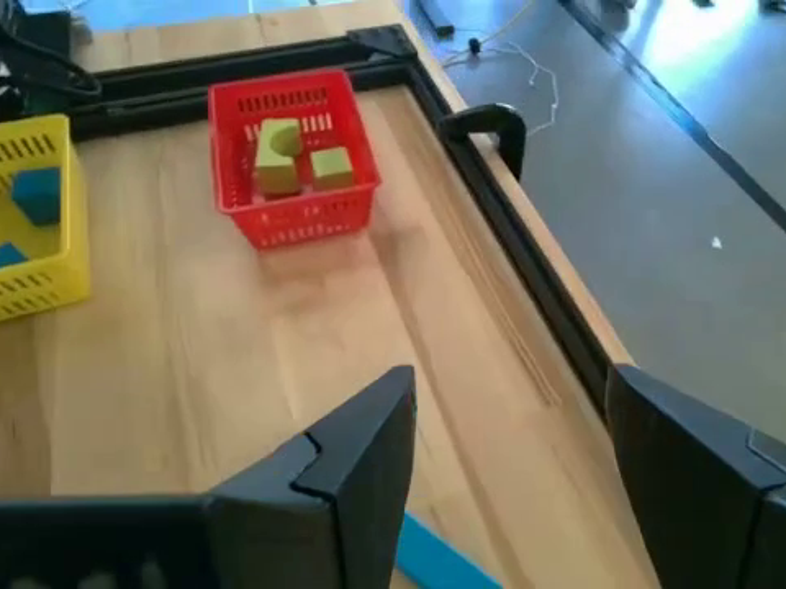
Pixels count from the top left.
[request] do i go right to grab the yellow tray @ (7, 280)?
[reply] No
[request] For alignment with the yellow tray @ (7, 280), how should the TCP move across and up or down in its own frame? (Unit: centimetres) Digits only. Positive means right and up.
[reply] [-29.8, -5.1]
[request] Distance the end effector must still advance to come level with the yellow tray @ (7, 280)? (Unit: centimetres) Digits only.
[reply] 21.2
